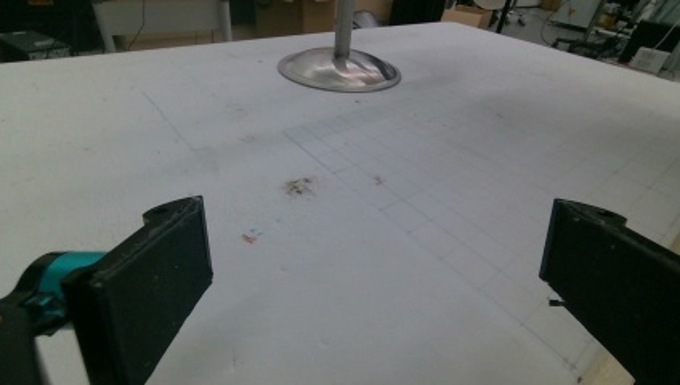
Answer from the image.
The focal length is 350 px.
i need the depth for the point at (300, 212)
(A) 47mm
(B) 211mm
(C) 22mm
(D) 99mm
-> B
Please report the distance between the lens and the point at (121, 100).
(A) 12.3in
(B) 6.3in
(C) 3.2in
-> A
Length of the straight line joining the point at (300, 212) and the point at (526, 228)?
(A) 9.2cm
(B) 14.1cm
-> B
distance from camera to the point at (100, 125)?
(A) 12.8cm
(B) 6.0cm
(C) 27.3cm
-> C
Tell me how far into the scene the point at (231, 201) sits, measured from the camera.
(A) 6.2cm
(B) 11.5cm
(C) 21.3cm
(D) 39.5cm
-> C
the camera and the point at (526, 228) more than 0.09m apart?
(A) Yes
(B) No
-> A
